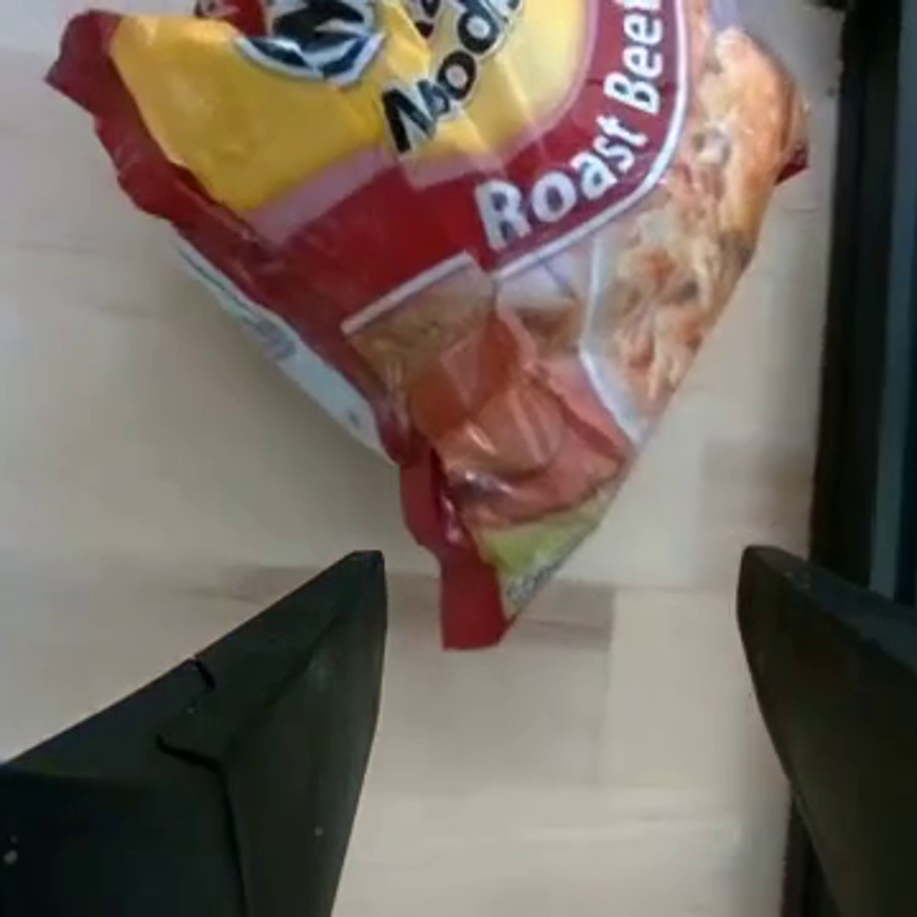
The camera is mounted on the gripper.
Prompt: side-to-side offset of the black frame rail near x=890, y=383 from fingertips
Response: That's 7cm to the right.

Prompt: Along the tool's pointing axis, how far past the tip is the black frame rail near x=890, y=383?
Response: 8cm forward.

